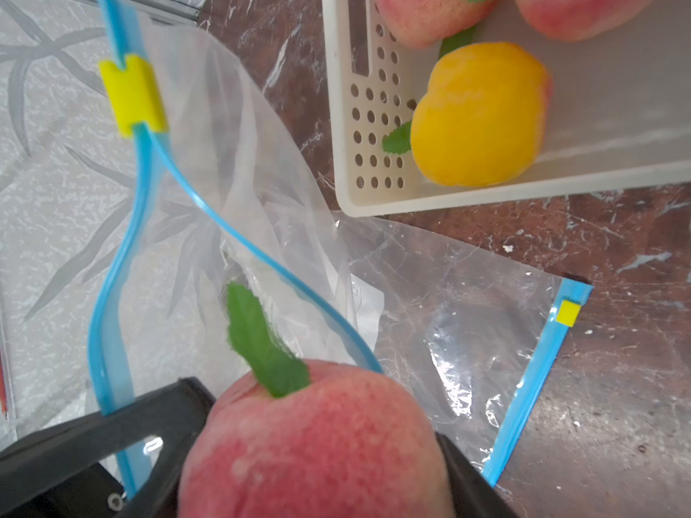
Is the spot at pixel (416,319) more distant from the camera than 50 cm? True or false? false
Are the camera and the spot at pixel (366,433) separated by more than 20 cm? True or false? false
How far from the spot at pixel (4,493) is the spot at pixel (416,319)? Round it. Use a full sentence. The spot at pixel (4,493) lies at a distance from the spot at pixel (416,319) of about 27 cm.
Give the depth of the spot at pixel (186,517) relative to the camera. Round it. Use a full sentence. The spot at pixel (186,517) lies at roughly 6 cm from the camera.
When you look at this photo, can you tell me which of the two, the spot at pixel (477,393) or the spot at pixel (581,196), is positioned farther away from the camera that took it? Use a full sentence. When the spot at pixel (477,393) and the spot at pixel (581,196) are compared by camera distance, the farther is the spot at pixel (477,393).
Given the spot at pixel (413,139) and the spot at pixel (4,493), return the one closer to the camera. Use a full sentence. From the camera's viewpoint, the closer of the spot at pixel (413,139) and the spot at pixel (4,493) is the spot at pixel (4,493).
